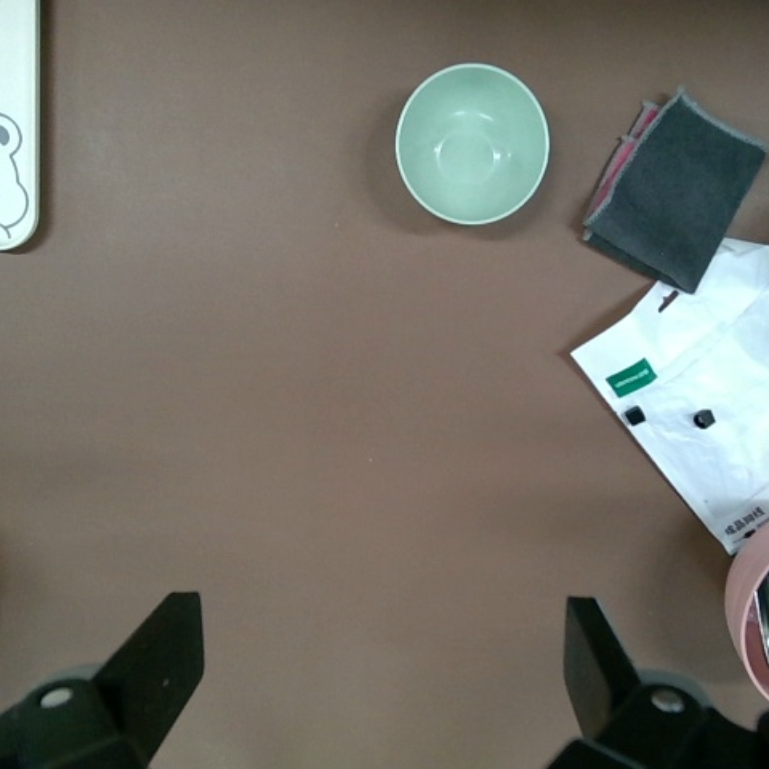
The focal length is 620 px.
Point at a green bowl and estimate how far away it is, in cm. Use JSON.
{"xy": [475, 140], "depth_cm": 52.0}
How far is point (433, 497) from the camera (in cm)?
58.8
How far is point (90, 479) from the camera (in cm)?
57.1
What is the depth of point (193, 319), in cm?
54.8
